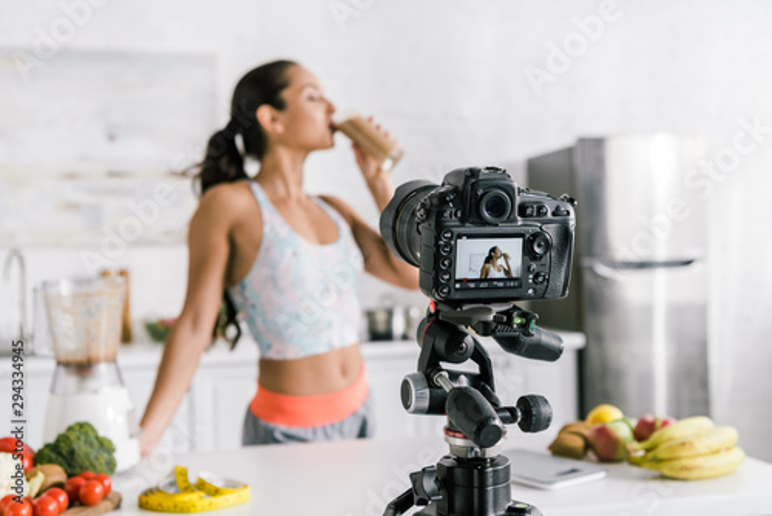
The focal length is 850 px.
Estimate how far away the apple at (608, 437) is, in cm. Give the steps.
Endpoints: (588, 440), (634, 440)
True size ≈ 7.9 cm
Size in pixels = 634 − 588 = 46 px
Depth = focal length × true size ÷ size in pixels = 850 × 7.9 ÷ 46 = 146.0 cm
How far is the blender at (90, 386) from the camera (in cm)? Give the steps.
Endpoints: (103, 277), (118, 472)
True size ≈ 32.7 cm
Size in pixels = √((118 − 103)² + (472 − 277)²) = 196 px
Depth = focal length × true size ÷ size in pixels = 850 × 32.7 ÷ 196 = 141.8 cm
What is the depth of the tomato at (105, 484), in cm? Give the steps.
Endpoints: (96, 473), (110, 493)
True size ≈ 3.4 cm
Size in pixels = √((110 − 96)² + (493 − 473)²) = 24 px
Depth = focal length × true size ÷ size in pixels = 850 × 3.4 ÷ 24 = 120.4 cm
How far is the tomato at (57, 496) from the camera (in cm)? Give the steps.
Endpoints: (49, 488), (66, 509)
True size ≈ 3.8 cm
Size in pixels = √((66 − 49)² + (509 − 488)²) = 27 px
Depth = focal length × true size ÷ size in pixels = 850 × 3.8 ÷ 27 = 119.6 cm
